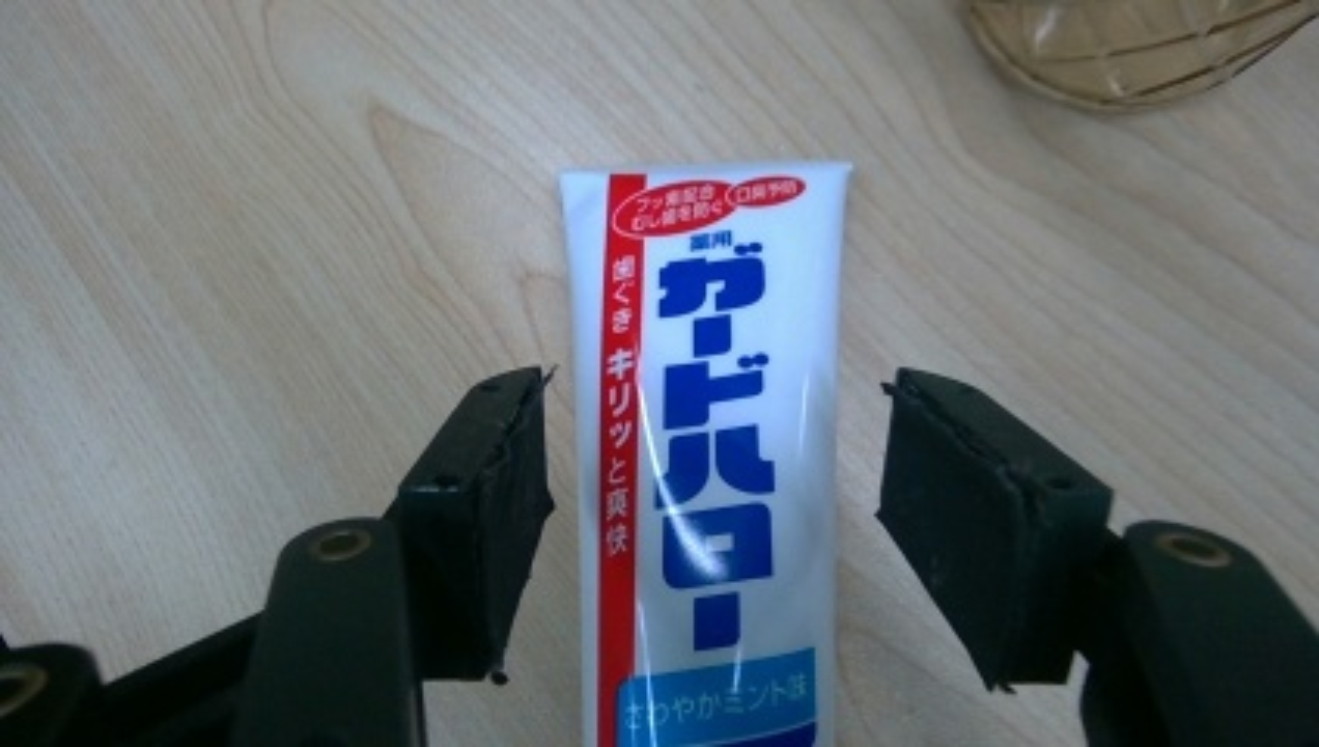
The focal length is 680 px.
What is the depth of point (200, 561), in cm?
14.0
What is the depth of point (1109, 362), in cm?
14.1
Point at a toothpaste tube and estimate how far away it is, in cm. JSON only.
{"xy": [701, 241], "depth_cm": 12.7}
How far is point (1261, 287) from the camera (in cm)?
14.3
